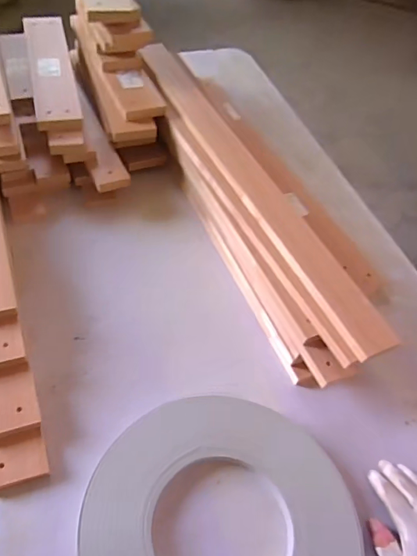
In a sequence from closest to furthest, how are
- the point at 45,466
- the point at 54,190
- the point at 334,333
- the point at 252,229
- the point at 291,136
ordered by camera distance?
1. the point at 45,466
2. the point at 334,333
3. the point at 252,229
4. the point at 54,190
5. the point at 291,136

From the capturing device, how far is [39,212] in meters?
0.791

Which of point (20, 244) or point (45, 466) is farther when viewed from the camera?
point (20, 244)

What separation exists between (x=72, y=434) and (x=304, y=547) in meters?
0.325

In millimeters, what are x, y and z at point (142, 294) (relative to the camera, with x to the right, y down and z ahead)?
(-111, 28, 728)

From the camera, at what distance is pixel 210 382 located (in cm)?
65.7

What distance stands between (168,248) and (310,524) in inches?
19.28

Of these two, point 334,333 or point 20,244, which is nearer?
point 334,333

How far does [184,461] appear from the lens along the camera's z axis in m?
0.538

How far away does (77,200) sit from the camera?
818mm

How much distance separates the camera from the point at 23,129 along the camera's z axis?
0.800 meters

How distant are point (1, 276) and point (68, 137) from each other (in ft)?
0.967

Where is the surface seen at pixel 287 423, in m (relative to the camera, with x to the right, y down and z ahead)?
(0.105, 0.194, 0.572)

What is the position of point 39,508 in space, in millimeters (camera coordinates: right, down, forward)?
(-207, 282, 499)

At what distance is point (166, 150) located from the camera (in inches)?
35.59

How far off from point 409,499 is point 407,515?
22mm

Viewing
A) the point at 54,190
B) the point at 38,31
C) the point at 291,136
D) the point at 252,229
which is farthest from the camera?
the point at 291,136

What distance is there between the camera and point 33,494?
50.7 cm

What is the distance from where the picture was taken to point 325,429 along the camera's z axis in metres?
0.620

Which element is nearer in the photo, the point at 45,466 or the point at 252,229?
the point at 45,466

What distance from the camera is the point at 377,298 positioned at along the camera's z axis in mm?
772

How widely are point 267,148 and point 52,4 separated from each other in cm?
199.5

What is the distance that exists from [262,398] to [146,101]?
1.870 feet
